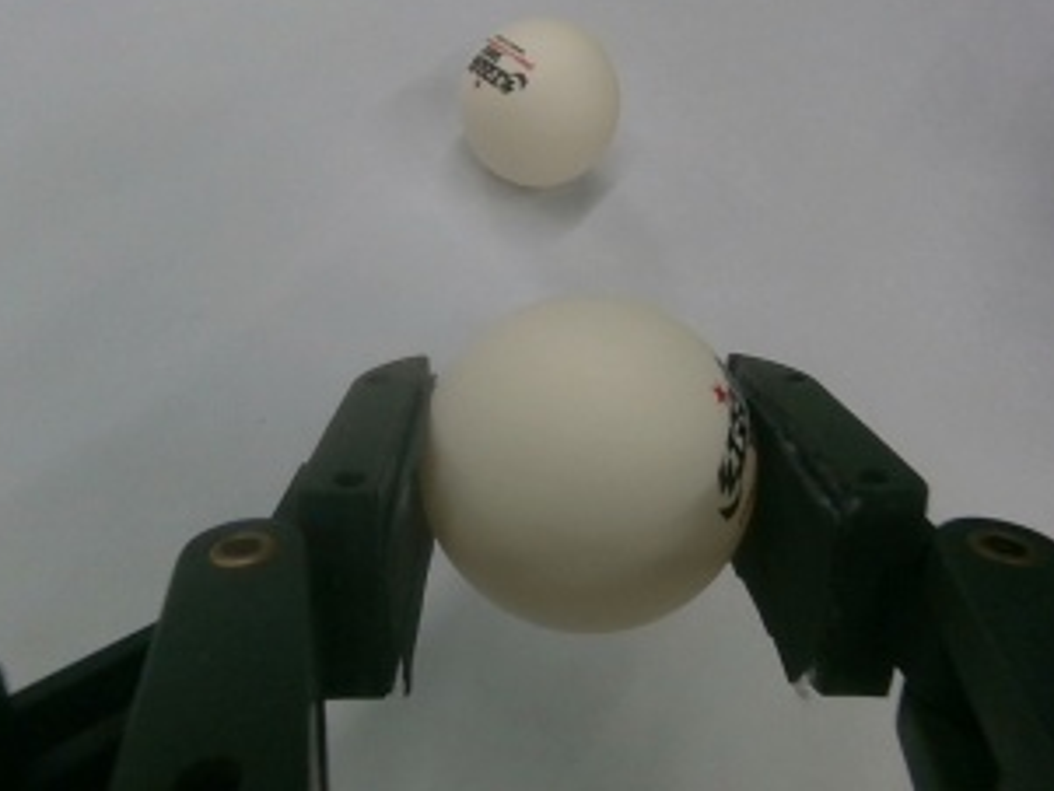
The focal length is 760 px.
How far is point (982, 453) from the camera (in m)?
0.200
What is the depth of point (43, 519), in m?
0.139
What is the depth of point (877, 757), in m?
0.157
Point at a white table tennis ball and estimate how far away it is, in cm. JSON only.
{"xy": [590, 467], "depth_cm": 6.7}
